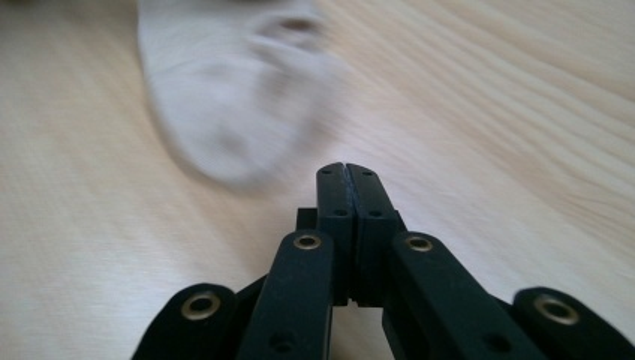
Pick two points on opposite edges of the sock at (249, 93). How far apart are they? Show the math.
Real span ≈ 7.7 cm
Endpoints: (150, 93), (331, 93)
Span in pixels = 331 − 150 = 181 px
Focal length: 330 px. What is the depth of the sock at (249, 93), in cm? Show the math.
Depth = focal length × real span / span in pixels = 330 × 7.7 / 181 = 14.0 cm
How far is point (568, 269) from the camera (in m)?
0.10
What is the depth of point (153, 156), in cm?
12.3
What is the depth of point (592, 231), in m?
0.11
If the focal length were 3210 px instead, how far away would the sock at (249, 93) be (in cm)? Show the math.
Depth = focal length × real span / span in pixels = 3210 × 7.7 / 181 = 136.6 cm
